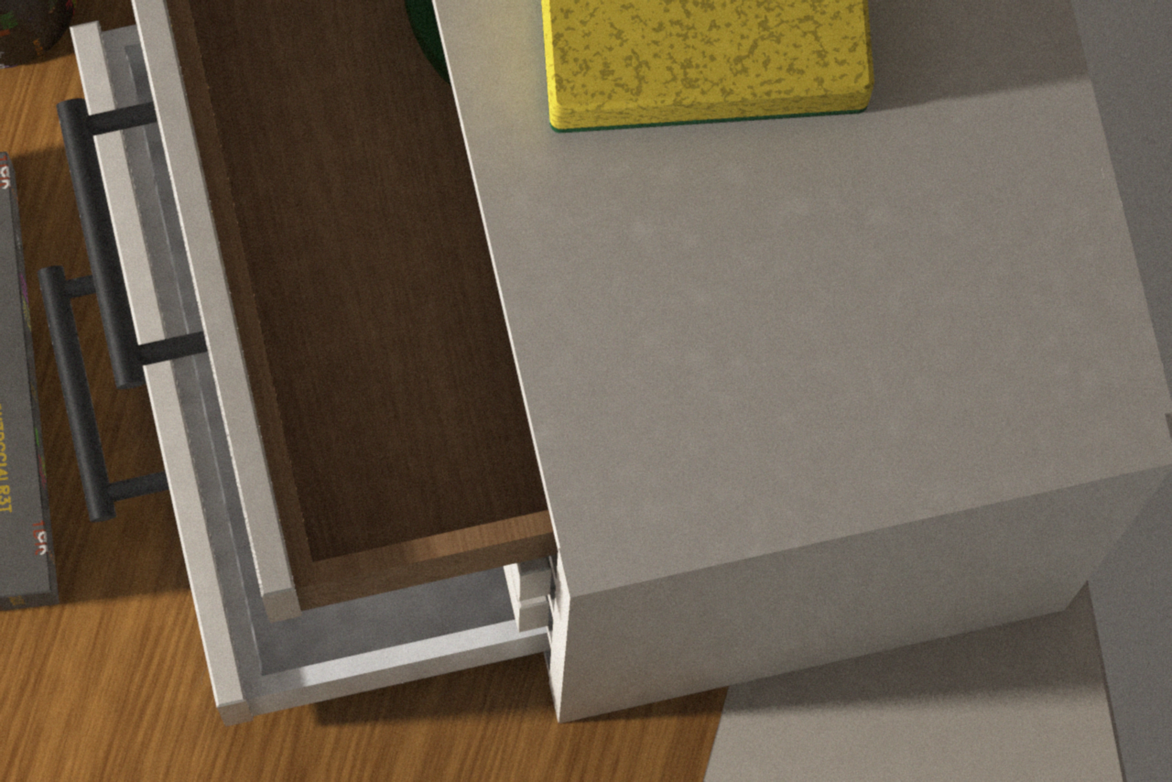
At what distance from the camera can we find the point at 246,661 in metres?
2.125

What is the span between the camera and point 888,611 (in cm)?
207.4

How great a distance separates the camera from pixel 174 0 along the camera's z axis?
189.8cm

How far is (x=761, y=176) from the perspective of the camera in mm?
1857

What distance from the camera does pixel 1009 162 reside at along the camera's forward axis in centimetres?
185.9

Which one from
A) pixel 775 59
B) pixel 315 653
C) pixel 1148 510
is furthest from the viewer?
pixel 1148 510

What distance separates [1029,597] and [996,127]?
329 millimetres

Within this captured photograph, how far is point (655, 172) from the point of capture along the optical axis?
6.090 ft

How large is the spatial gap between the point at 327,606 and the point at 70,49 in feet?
0.882

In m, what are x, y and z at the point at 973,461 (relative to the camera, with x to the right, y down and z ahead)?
(0.136, 0.025, 1.839)

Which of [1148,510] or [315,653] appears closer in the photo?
[315,653]

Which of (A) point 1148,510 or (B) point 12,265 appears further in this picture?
(A) point 1148,510

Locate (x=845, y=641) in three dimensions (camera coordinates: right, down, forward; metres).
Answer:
(0.106, 0.102, 2.141)

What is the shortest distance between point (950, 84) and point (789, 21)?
0.231 feet

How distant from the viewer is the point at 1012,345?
1.847 metres

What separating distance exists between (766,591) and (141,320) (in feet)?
1.106

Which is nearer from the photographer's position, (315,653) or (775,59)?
(775,59)

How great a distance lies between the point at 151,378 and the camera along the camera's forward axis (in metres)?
2.132

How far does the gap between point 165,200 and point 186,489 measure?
15.1 cm

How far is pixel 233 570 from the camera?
6.992 ft

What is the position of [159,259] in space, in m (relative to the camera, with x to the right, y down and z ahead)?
(-0.175, -0.054, 2.154)

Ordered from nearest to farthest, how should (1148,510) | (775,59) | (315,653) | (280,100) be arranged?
1. (775,59)
2. (280,100)
3. (315,653)
4. (1148,510)

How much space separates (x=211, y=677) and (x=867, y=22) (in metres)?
0.447
